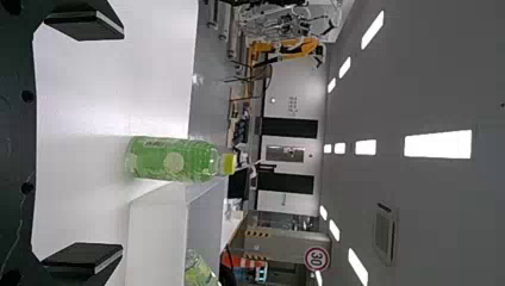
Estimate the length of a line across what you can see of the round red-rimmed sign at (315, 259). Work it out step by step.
Real size ≈ 44.0 cm
Edge pixels: (305, 259), (329, 259)
Apparent size = 329 − 305 = 24 px
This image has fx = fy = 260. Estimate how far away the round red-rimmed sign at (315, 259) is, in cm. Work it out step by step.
Distance = focal length × real size ÷ apparent size = 260 × 44.0 ÷ 24 = 476.7 cm
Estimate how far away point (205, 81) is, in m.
3.35
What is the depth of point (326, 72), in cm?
795.6
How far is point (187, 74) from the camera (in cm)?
59.0
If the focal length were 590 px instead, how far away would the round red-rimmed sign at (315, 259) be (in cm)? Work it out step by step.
Distance = focal length × real size ÷ apparent size = 590 × 44.0 ÷ 24 = 1081.7 cm
